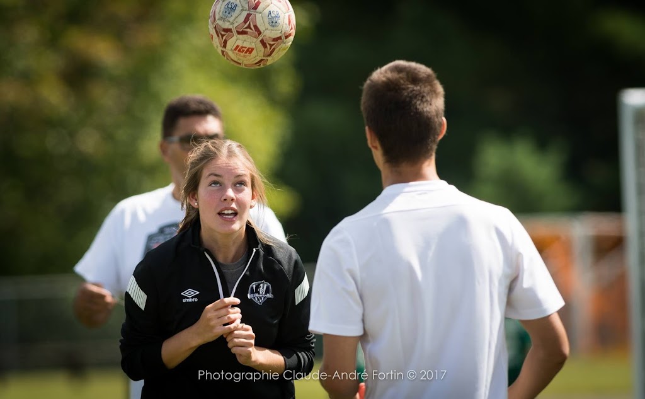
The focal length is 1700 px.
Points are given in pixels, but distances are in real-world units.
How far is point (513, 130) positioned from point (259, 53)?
214ft

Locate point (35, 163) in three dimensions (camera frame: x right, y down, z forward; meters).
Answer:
(-6.85, -0.86, 40.66)

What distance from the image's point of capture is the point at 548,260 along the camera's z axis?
140 feet

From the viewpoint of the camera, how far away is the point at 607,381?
2828cm

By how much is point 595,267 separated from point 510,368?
103ft

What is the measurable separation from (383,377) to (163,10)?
117ft

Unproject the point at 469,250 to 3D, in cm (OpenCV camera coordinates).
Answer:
(58, 20, 672)

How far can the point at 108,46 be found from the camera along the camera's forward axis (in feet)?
126

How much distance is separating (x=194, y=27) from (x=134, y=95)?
286cm

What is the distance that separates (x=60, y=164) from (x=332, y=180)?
29604mm

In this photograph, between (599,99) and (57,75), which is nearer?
(57,75)

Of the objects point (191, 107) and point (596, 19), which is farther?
point (596, 19)

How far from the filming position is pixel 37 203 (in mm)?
41812

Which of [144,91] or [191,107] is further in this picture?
[144,91]

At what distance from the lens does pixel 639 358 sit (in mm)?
15195

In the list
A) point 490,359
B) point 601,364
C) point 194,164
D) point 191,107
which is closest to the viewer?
point 490,359

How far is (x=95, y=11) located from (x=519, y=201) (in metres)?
22.9

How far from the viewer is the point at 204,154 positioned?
8.07 meters

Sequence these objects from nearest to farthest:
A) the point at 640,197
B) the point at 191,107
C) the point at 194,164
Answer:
1. the point at 194,164
2. the point at 191,107
3. the point at 640,197

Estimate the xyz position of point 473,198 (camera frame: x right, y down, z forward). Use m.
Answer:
(0.63, 0.00, 7.11)

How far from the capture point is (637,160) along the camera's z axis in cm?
1641

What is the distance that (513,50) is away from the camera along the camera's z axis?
7975cm

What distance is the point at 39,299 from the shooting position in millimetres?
36750
